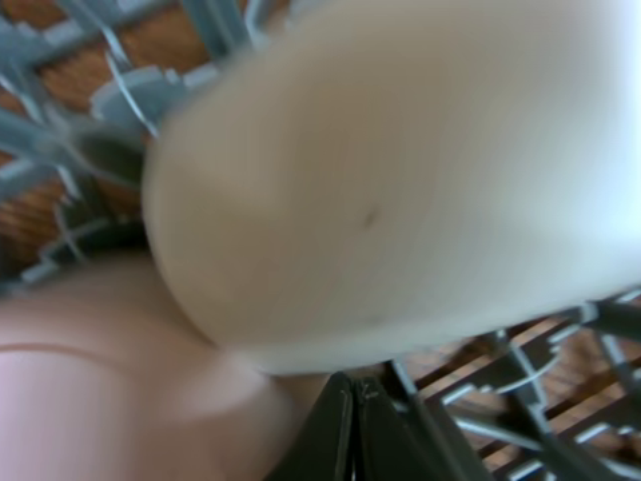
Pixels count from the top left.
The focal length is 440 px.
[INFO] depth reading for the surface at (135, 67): 6.8 in
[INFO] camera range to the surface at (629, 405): 6.4 in
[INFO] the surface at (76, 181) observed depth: 6.7 in
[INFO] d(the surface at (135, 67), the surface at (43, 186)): 2.3 in
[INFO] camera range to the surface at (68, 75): 7.0 in
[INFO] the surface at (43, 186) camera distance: 6.9 in
